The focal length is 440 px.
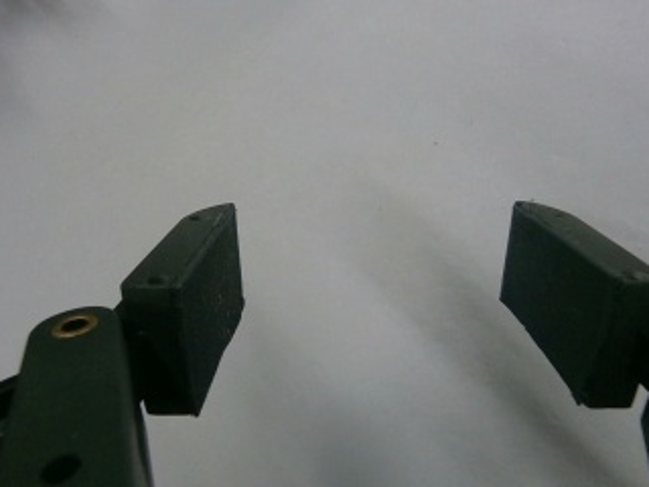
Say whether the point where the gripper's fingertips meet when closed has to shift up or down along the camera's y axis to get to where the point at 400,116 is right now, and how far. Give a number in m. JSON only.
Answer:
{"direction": "up", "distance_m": 0.055}

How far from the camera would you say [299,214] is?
0.166 meters

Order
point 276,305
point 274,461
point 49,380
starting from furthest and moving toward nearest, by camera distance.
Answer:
point 276,305, point 274,461, point 49,380

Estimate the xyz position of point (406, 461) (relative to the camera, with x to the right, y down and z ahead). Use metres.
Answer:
(0.023, 0.061, 0.122)

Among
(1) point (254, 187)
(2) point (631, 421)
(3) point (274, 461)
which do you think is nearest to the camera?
(2) point (631, 421)

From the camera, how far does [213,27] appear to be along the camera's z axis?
0.227 meters

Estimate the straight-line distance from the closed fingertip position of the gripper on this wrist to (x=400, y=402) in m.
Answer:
0.045

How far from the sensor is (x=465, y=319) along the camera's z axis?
0.132m

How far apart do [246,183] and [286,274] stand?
0.046m

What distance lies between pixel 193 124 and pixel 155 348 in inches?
5.96

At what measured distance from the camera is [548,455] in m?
0.111

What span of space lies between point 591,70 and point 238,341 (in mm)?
155

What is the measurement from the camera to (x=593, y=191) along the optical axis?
13.3 cm

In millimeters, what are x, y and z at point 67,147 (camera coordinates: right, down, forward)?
(-131, -49, 230)

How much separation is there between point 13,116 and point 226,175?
0.529 feet

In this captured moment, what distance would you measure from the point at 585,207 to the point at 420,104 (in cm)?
7.0

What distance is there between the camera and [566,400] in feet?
0.375

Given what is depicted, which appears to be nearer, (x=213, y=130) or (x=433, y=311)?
(x=433, y=311)

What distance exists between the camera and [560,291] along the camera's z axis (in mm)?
81

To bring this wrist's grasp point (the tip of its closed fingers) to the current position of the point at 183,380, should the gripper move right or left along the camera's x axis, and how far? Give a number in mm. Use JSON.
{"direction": "left", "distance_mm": 38}

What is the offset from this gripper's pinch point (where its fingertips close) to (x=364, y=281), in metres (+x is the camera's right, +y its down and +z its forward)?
(0.000, 0.006, 0.035)

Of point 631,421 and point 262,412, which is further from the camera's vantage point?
point 262,412

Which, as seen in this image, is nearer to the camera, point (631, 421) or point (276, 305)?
point (631, 421)

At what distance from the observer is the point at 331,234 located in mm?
158

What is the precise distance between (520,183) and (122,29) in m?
0.236

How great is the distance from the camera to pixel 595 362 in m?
0.072

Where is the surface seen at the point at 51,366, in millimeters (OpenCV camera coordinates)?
(-39, 17, 64)
